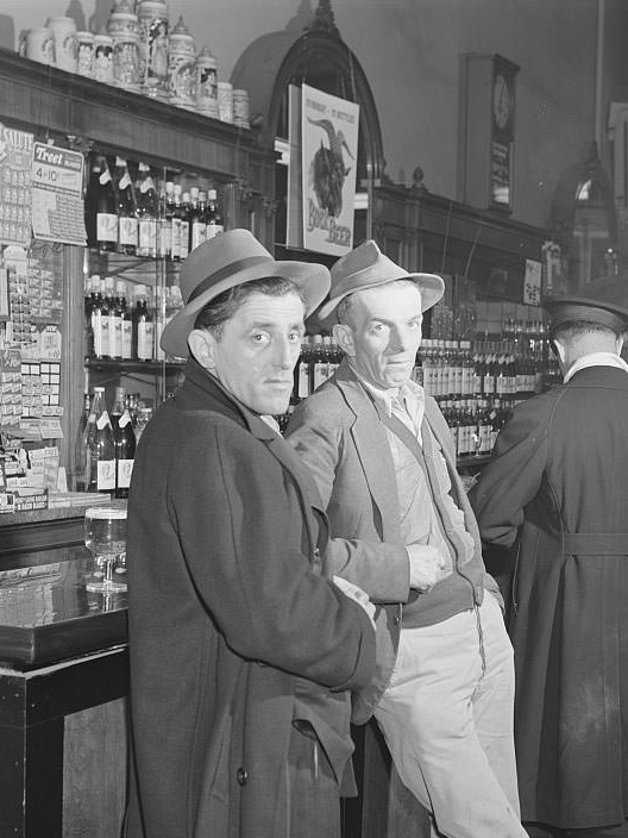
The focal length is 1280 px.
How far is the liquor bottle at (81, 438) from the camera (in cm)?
442.2
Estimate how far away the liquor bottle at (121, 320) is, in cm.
459.8
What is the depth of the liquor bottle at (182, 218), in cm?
478.1
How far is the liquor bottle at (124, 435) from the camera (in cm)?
457.0
